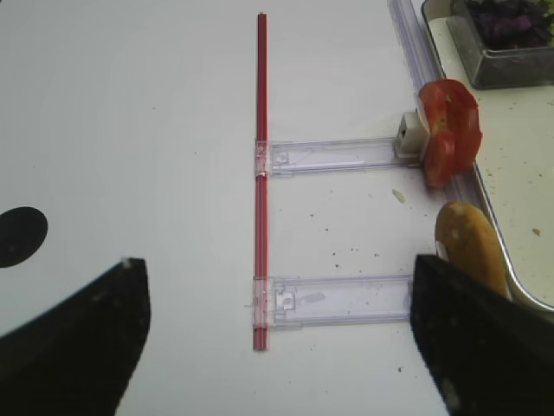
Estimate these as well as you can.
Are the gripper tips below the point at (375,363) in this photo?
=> no
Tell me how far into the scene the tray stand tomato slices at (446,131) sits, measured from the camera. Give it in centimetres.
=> 32.1
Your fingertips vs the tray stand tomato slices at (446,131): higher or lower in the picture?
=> lower
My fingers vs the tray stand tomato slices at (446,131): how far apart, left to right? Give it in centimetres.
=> 12.8 to the right
